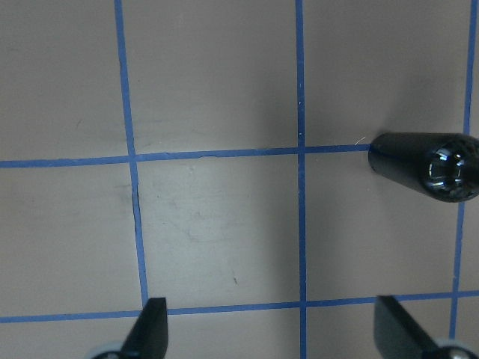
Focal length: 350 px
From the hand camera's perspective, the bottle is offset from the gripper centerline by 5.4 centimeters up.
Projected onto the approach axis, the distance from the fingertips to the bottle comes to 18.9 centimeters.
